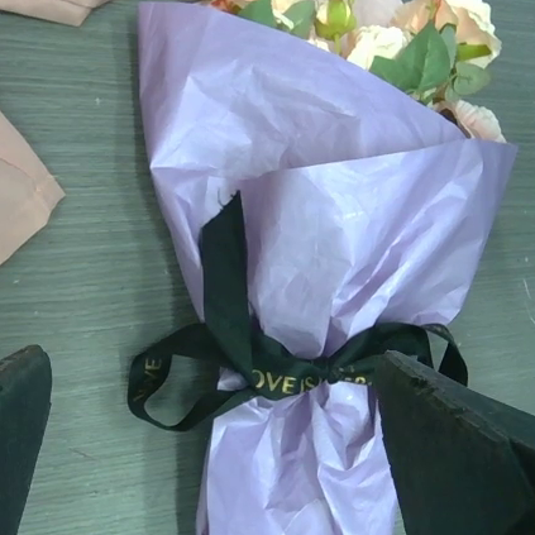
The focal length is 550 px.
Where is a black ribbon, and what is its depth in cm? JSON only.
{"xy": [225, 342], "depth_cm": 29.1}
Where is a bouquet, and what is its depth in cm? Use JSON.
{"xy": [329, 186], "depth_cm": 27.2}
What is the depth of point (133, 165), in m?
0.361
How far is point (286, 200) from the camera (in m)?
0.277
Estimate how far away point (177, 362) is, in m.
0.348
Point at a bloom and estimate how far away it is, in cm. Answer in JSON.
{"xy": [378, 41], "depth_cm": 35.5}
